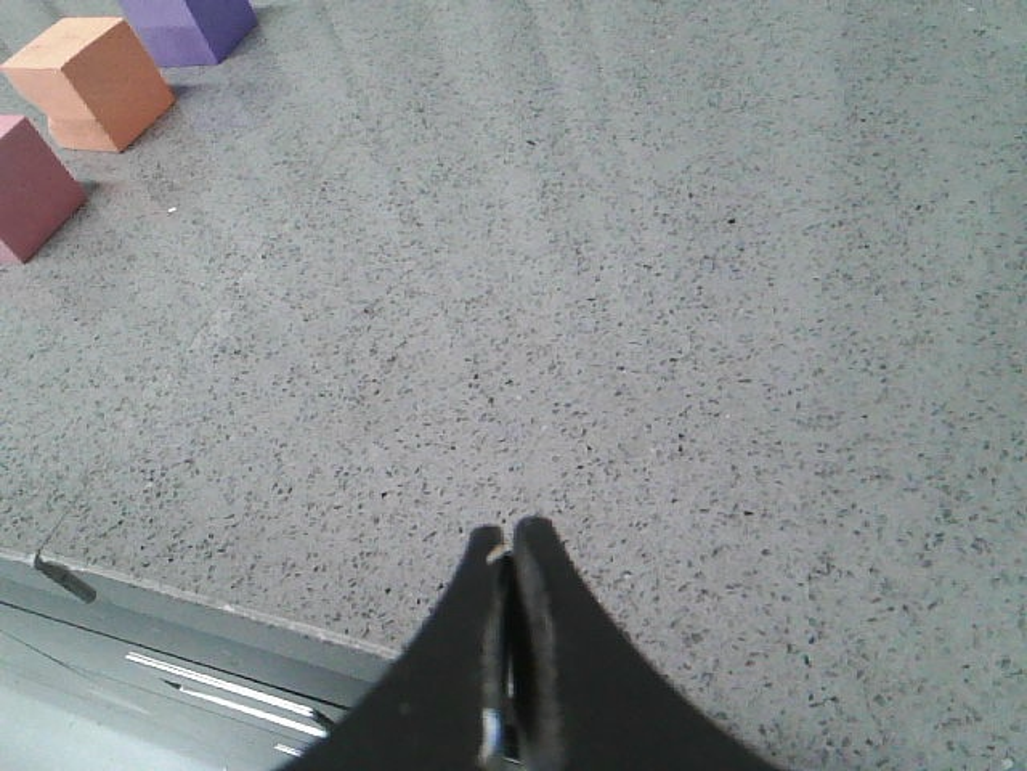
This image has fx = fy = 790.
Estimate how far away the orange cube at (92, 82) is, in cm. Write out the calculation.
True size ≈ 7.6 cm
Endpoints: (48, 118), (142, 44)
Size in pixels = √((142 − 48)² + (118 − 44)²) = 120 px
Depth = focal length × true size / size in pixels = 790 × 7.6 / 120 = 50.0 cm
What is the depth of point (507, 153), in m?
0.424
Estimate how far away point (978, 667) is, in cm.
21.7
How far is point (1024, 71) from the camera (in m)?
0.371
